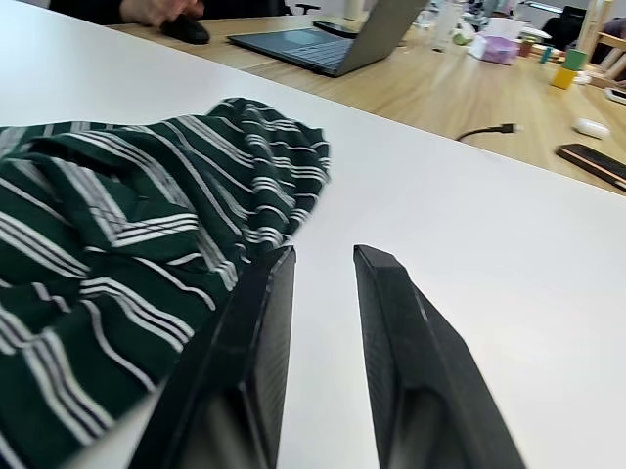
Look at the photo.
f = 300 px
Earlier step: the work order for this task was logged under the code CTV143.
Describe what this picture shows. A black two-fingered gripper is held over a white table with a crumpled striped cloth on it, while a laptop, a person's hand and various small items are on a wooden desk behind.
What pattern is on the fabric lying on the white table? It has white stripes on a dark green background.
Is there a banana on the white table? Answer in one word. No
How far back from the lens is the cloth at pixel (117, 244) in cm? From where the picture was taken, the cloth at pixel (117, 244) is about 14.0 cm away.
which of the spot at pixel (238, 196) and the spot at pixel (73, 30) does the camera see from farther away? Comparing how far the spot at pixel (238, 196) and the spot at pixel (73, 30) are from the camera, the farther is the spot at pixel (73, 30).
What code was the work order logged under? The work order was logged under the code CTV143.
